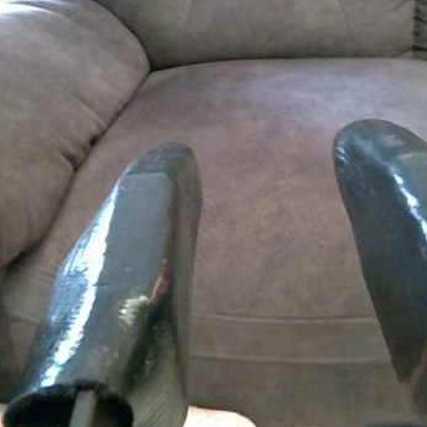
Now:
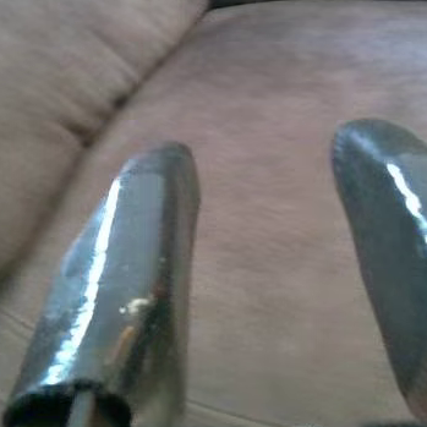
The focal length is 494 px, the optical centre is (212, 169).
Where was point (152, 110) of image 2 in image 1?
[117, 144]
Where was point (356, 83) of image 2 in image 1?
[250, 117]
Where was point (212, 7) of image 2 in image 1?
[151, 71]
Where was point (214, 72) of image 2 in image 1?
[157, 117]
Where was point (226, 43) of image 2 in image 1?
[165, 97]
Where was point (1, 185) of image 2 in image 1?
[34, 189]
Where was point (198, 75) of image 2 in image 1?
[147, 119]
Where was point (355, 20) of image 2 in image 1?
[254, 75]
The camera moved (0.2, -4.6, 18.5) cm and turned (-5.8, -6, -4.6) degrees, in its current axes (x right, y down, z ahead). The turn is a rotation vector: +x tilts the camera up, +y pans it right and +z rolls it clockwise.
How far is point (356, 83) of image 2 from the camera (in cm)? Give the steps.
In image 1: (250, 117)
Lens distortion: small
Corrected for the turn = (250, 117) rotated by (5.8, 6, 4.6) degrees = (310, 70)
Parallax in x = 310 - 356 = -46 px
Pixels from centre = 310 - 212 = 98 px
Depth = (focal length × move right - pixels from centre × move ahead) / parallax = (494 × 0.2 - 98 × 18.5) / (-46) = (98.8 - 1813) / (-46) = -1714.2 / (-46) = 37.3 cm
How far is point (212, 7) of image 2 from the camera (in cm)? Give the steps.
In image 1: (151, 71)
Lens distortion: small
Corrected for the turn = (151, 71) rotated by (5.8, 6, 4.6) degrees = (212, 16)
Parallax in y = 16 - 7 = 9 px, too small to triangulate
Depth ≈ 63.8 cm
